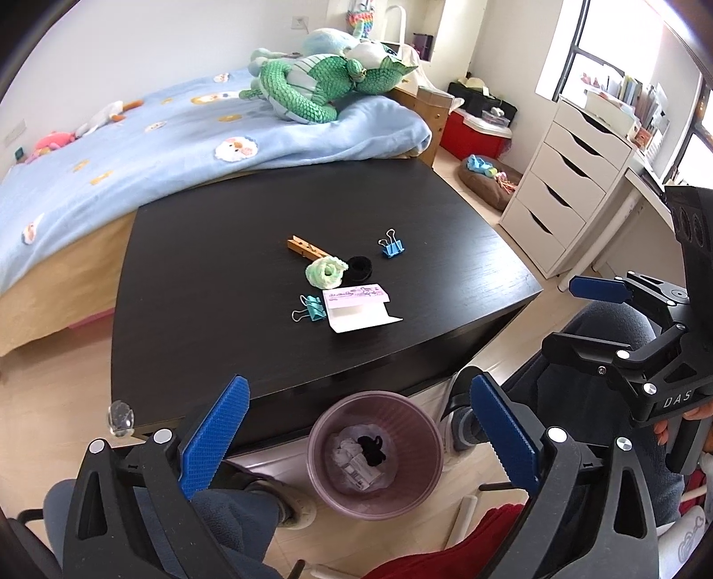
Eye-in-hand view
In this picture, how far from the camera is point column 347, row 112 in mm? Answer in a sentence. -> In this image, the depth of point column 347, row 112 is roughly 549 millimetres.
How far off is point column 520, row 455 from whoever took this picture in mm? Answer in a sentence. -> The estimated depth of point column 520, row 455 from the camera is 62 millimetres.
Estimate how far from the lens point column 495, row 350 is. I need it in mm. Answer in a sentence. -> Point column 495, row 350 is at a depth of 737 millimetres.
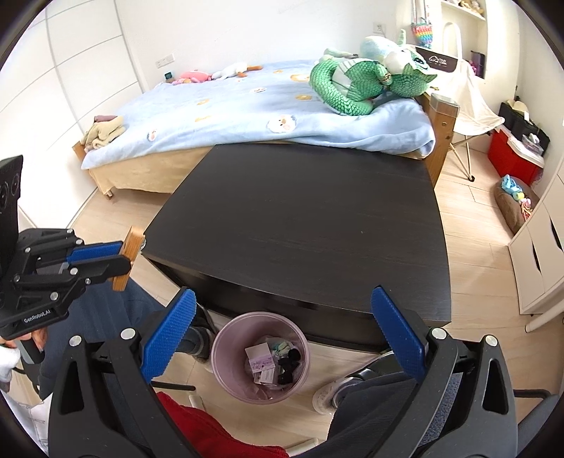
In this picture, how far from the camera is point column 391, row 390 in mm? Answer in a sentence. -> In this image, the depth of point column 391, row 390 is roughly 137 millimetres.
How far off is point column 279, row 189 from whoever took this picture in mm? Answer in a sentence. -> The estimated depth of point column 279, row 189 from the camera is 434 millimetres.
Estimate how far from the lens point column 350, row 334 is. I need it in mm. Answer in a sentence. -> Point column 350, row 334 is at a depth of 437 millimetres.
